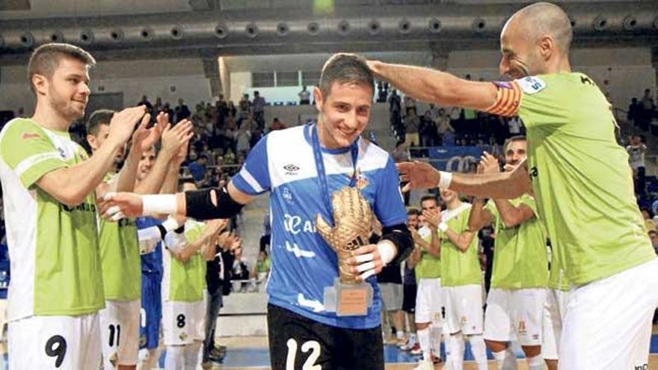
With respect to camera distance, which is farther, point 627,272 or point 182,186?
point 182,186

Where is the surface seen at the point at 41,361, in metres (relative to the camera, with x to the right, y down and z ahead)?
(-1.42, 0.87, 3.66)

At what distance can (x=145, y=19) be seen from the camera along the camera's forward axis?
74.3ft

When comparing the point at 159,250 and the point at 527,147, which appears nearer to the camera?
the point at 527,147

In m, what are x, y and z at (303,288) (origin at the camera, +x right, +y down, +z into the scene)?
(-0.12, 0.49, 3.53)

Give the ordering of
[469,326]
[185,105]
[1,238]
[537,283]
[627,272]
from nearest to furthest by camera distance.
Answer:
[627,272]
[537,283]
[469,326]
[1,238]
[185,105]

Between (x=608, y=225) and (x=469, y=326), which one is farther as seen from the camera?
(x=469, y=326)

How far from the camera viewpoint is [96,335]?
4.04 metres

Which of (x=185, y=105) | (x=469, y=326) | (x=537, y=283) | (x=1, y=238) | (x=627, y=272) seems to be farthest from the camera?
(x=185, y=105)

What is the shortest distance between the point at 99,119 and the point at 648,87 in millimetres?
26926

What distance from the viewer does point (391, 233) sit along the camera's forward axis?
3.57m

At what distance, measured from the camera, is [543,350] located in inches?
261

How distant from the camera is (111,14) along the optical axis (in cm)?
2511

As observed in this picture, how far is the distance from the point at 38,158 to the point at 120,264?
236 centimetres

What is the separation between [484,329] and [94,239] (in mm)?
5101

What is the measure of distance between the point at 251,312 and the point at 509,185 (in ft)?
36.5

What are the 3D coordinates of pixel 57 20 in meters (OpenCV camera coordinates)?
(-8.13, -4.94, 22.17)

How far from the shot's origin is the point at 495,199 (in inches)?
276

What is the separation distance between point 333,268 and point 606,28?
2075cm

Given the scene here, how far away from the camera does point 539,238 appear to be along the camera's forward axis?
7434 mm

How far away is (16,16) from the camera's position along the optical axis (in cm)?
2534

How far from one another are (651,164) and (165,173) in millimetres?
22475

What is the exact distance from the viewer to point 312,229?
354 centimetres
